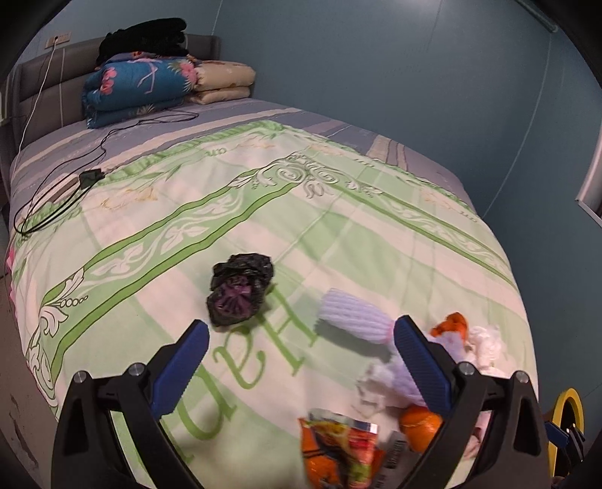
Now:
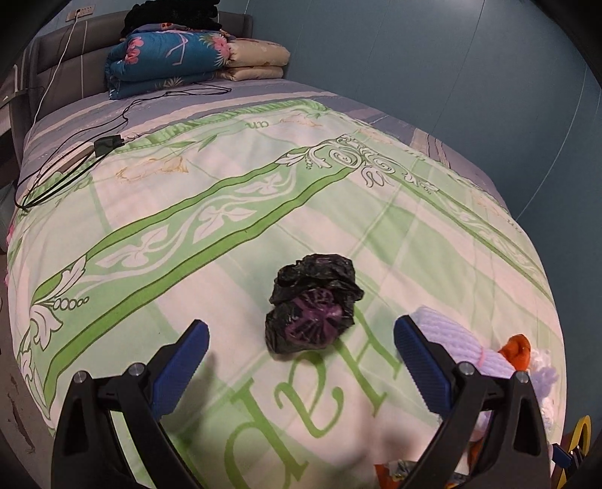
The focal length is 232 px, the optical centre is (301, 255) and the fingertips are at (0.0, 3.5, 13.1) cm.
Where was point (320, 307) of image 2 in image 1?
[236, 287]
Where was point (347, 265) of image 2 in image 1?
[264, 260]
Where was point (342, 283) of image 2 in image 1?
[253, 271]
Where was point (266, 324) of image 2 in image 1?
[207, 304]
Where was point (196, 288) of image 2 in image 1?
[163, 285]
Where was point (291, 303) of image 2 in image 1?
[220, 287]
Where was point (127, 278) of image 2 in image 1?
[115, 281]
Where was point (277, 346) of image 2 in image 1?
[213, 319]
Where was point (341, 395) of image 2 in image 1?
[263, 356]
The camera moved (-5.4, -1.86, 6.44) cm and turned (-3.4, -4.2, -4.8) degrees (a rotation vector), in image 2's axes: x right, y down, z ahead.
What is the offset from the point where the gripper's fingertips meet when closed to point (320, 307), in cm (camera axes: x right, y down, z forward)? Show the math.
In image 1: (236, 287)
Lens distortion: small
With the camera's turn undone = (236, 287) rotated by (3.4, 4.2, 4.8) degrees = (252, 268)
Shift in x = 252 − 320 = -68 px
Pixels from centre = 252 − 301 = -49 px
Depth = (focal length × move right − pixels from centre × move ahead) / shift = (232 × (-5.4) − (-49) × 6.44) / (-68) = (-1252.8 − (-315.56)) / (-68) = -937.24 / (-68) = 13.8 cm
Right of the camera = (x − centre x) × depth / focal length = (320 − 301) × 13.8 / 232 = 1.1 cm
Down from the camera = (y − centre y) × depth / focal length = (307 − 255) × 13.8 / 232 = 3.1 cm
Offset = (right, down, depth) − fingertips = (1.1, 3.1, 13.8) − (0.0, 3.5, 13.1) = (1.1, -0.4, 0.7) cm
Is that point where the fingertips would close? maybe
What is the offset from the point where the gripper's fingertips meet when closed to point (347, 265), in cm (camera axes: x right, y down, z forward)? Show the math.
In image 1: (264, 260)
Lens distortion: small
With the camera's turn undone = (264, 260) rotated by (3.4, 4.2, 4.8) degrees = (282, 244)
Shift in x = 282 − 347 = -65 px
Pixels from centre = 282 − 301 = -19 px
Depth = (focal length × move right − pixels from centre × move ahead) / shift = (232 × (-5.4) − (-19) × 6.44) / (-65) = (-1252.8 − (-122.36)) / (-65) = -1130.44 / (-65) = 17.4 cm
Right of the camera ≈ 3.6 cm
Down from the camera ≈ 0.7 cm
Offset = (right, down, depth) − fingertips = (3.6, 0.7, 17.4) − (0.0, 3.5, 13.1) = (3.6, -2.8, 4.3) cm
Is that point where the fingertips would close? no
